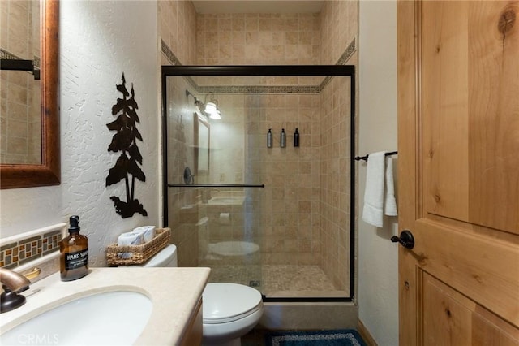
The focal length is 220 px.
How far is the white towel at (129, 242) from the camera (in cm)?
106.3
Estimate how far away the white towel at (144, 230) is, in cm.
117.1
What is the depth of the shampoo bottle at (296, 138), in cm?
251.4
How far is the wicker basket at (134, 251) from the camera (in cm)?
103.2
